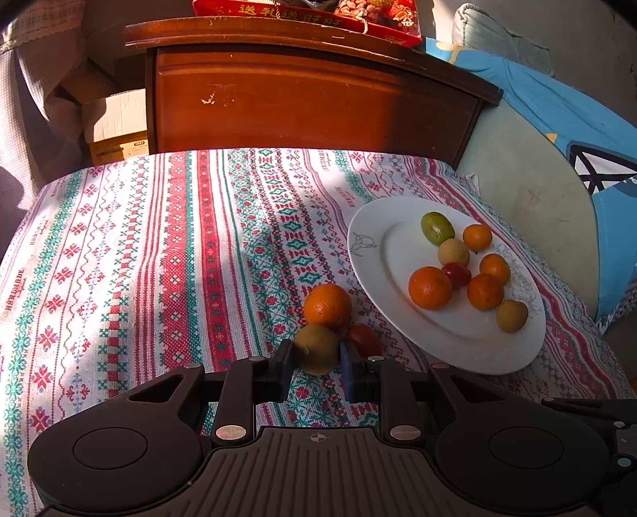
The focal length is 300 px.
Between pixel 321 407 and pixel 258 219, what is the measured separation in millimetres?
160

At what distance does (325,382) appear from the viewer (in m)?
0.162

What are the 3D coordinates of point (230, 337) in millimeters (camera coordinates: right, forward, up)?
(-53, 170, -37)

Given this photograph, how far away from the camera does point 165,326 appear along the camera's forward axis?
0.537 ft

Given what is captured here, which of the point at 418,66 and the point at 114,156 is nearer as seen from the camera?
the point at 418,66

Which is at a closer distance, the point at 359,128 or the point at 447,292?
the point at 447,292

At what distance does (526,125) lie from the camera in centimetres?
29.9

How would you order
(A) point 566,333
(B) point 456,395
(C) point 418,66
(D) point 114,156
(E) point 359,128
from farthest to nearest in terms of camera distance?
(D) point 114,156 > (E) point 359,128 > (C) point 418,66 > (A) point 566,333 > (B) point 456,395

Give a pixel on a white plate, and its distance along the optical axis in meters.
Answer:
(360, 247), 0.228 meters

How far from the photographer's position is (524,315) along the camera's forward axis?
193 millimetres

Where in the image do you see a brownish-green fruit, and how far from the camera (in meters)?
(316, 349), 0.137 meters

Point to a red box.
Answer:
(318, 14)

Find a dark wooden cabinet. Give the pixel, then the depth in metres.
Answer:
(311, 103), 0.304 metres

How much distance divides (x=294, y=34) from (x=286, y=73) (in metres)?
0.049

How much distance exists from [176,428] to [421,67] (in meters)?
0.392

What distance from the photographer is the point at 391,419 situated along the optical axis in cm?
6.7

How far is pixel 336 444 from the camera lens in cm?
5.8

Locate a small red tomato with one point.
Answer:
[364, 338]

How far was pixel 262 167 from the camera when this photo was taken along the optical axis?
30.6 cm

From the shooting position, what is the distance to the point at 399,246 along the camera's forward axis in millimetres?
253

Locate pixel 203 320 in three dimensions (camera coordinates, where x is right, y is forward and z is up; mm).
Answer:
(-72, 172, -28)

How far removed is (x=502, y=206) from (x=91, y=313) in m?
0.485
